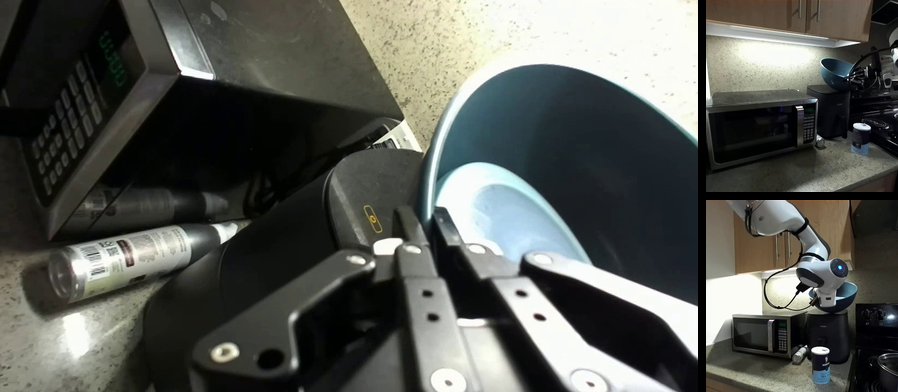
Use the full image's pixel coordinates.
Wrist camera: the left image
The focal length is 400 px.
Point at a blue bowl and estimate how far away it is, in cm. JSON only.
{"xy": [578, 147], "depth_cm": 23.5}
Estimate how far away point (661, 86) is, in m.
0.39
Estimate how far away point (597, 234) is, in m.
0.24
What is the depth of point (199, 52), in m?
0.27
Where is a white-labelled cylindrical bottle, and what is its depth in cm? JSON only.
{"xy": [143, 258], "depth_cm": 40.8}
